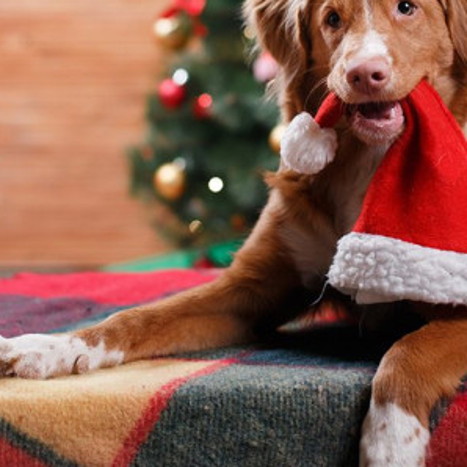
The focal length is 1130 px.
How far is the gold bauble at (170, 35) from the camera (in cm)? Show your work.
Edges: (153, 31), (192, 31)
Real size ≈ 13.2 cm
Size in pixels = 192 − 153 = 39 px
Depth = focal length × real size / size in pixels = 1130 × 13.2 / 39 = 382.5 cm
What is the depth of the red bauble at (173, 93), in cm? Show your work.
Edges: (171, 79), (171, 109)
Real size ≈ 10.0 cm
Size in pixels = 109 − 79 = 30 px
Depth = focal length × real size / size in pixels = 1130 × 10.0 / 30 = 376.7 cm
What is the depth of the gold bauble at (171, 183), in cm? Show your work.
Edges: (169, 162), (169, 201)
Real size ≈ 13.1 cm
Size in pixels = 201 − 162 = 39 px
Depth = focal length × real size / size in pixels = 1130 × 13.1 / 39 = 379.6 cm
